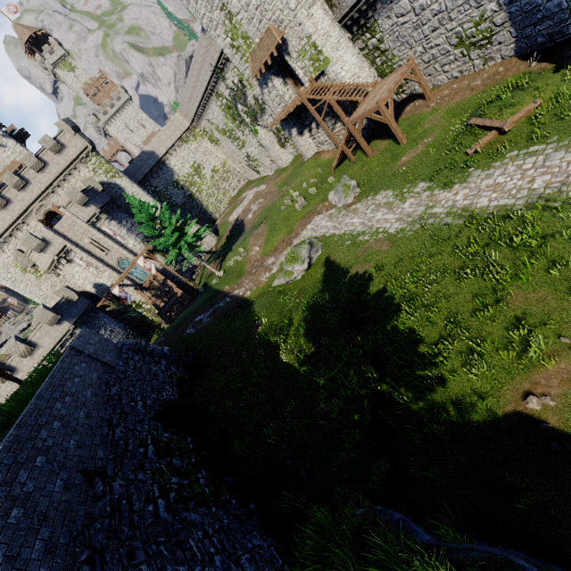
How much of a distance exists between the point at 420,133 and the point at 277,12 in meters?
13.8

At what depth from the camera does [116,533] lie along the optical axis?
19.7ft

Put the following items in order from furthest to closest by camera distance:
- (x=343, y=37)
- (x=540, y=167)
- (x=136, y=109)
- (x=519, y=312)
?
(x=136, y=109) → (x=343, y=37) → (x=540, y=167) → (x=519, y=312)

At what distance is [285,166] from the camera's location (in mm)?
40438

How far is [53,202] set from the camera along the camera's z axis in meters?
35.5

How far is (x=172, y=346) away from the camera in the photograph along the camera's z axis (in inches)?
832

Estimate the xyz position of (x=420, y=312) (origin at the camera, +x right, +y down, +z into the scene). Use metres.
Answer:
(4.88, 0.98, 10.30)

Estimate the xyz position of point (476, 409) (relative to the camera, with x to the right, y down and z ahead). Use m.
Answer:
(4.91, 3.17, 7.32)

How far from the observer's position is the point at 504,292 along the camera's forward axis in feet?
28.2

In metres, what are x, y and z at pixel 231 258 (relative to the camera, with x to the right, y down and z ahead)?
(-5.78, -2.92, 30.59)

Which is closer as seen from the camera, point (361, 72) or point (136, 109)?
point (361, 72)

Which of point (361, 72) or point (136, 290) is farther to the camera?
point (136, 290)

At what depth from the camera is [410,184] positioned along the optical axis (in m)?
15.7

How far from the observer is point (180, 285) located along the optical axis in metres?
40.4

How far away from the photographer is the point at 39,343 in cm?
3033

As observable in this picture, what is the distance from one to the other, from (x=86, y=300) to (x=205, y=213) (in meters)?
24.2

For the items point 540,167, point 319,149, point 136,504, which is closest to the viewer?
point 136,504

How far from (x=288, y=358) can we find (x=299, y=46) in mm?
23344

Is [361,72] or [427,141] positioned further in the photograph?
[361,72]

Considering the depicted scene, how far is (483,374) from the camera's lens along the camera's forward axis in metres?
7.70

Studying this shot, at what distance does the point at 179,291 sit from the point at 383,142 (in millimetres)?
23208

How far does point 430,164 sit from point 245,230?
74.5 ft

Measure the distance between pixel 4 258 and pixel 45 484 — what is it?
40.7 meters
